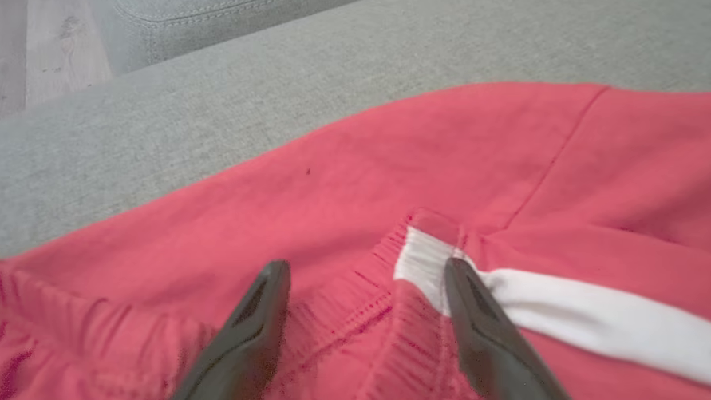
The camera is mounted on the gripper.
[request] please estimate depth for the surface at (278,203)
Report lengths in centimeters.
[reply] 12.2 centimeters
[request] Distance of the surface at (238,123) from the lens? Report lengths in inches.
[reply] 6.5 inches
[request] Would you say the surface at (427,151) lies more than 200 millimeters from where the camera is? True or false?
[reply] False
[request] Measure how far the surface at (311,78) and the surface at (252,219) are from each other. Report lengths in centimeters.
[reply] 8.9 centimeters
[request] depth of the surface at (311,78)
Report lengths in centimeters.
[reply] 18.4 centimeters
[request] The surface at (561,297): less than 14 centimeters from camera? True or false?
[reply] True
